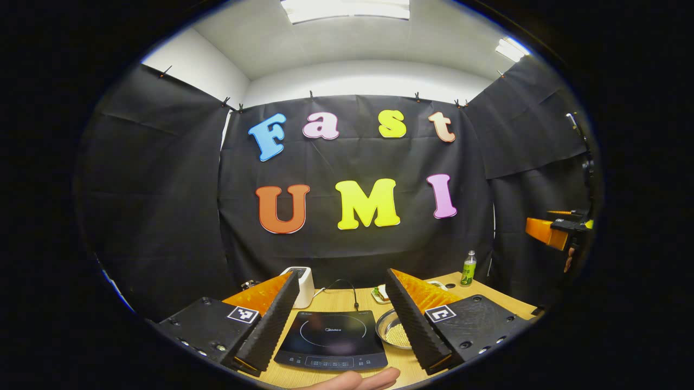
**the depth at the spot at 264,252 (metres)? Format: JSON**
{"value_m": 0.881}

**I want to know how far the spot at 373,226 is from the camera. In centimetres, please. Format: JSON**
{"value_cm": 95.7}

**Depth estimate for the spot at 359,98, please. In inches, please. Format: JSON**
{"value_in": 43.3}

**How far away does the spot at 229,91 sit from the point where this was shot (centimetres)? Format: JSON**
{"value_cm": 138.2}

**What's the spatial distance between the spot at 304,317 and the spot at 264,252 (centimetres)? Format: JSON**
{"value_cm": 53.7}

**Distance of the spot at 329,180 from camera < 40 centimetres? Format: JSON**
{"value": false}

